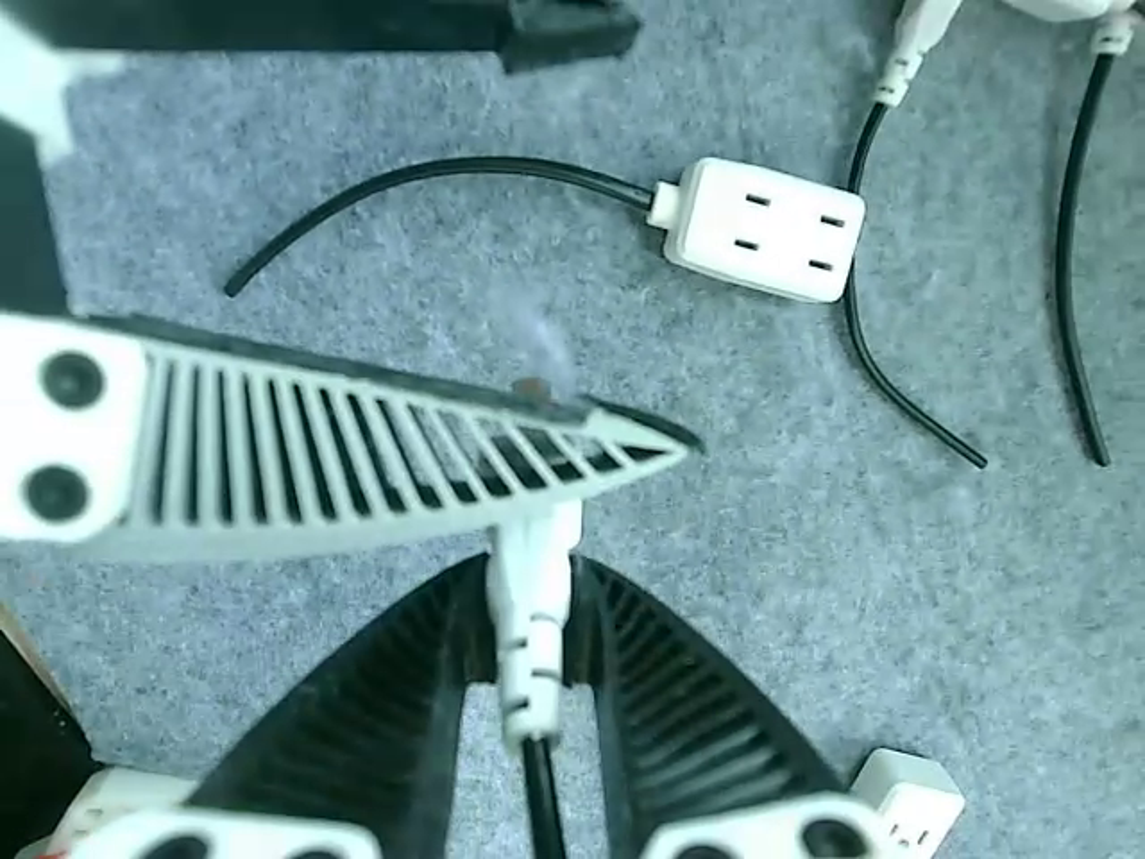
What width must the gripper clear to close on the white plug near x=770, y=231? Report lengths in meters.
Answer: 0.031 meters
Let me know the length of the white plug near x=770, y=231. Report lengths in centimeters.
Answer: 5.7 centimeters
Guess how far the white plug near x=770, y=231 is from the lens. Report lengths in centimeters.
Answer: 21.8 centimeters
